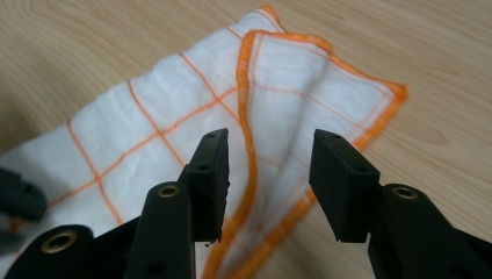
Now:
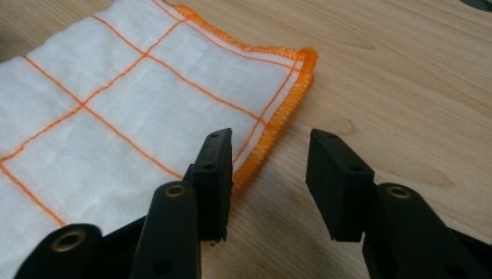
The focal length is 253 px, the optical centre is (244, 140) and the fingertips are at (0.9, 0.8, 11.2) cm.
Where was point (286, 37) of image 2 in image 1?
[378, 59]
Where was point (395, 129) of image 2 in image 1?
[480, 143]
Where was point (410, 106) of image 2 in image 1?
out of view
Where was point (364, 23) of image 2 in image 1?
[448, 52]
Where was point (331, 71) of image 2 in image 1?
[420, 90]
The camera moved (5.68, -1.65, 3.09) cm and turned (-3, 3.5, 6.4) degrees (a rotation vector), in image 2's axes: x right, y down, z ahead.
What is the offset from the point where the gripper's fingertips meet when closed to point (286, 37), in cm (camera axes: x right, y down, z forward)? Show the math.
Match in image 1: (378, 59)
Lens distortion: small
Without the rotation = (378, 59) rotated by (3, -3.5, -6.4) degrees = (351, 33)
Disparity in x = 351 - 286 = 65 px
Pixels from centre = 351 - 244 = 107 px
Depth = (focal length * move right - pixels from centre * move ahead) / disparity = (253 * 5.68 - 107 * 3.09) / 65 = (1437.04 - 330.63) / 65 = 1106.41 / 65 = 17.0 cm
Right of the camera = (x - centre x) * depth / focal length = (286 - 244) * 17.0 / 253 = 2.8 cm
Down from the camera = (y - centre y) * depth / focal length = (37 - 140) * 17.0 / 253 = -6.9 cm
Offset = (right, down, depth) - fingertips = (2.8, -6.9, 17.0) - (0.9, 0.8, 11.2) = (1.9, -7.7, 5.8) cm
Is that point where the fingertips would close? no
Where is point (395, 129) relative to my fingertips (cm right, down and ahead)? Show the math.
Match in image 1: (480, 143)
Lens distortion: small
Without the rotation = (480, 143) rotated by (3, -3.5, -6.4) degrees = (452, 106)
Disparity in x = 452 - 395 = 57 px
Pixels from centre = 452 - 244 = 208 px
Depth = (focal length * move right - pixels from centre * move ahead) / disparity = (253 * 5.68 - 208 * 3.09) / 57 = (1437.04 - 642.72) / 57 = 794.32 / 57 = 13.9 cm
Right of the camera = (x - centre x) * depth / focal length = (395 - 244) * 13.9 / 253 = 8.3 cm
Down from the camera = (y - centre y) * depth / focal length = (129 - 140) * 13.9 / 253 = -0.6 cm
Offset = (right, down, depth) - fingertips = (8.3, -0.6, 13.9) - (0.9, 0.8, 11.2) = (7.4, -1.4, 2.7) cm
Is that point where the fingertips would close? no
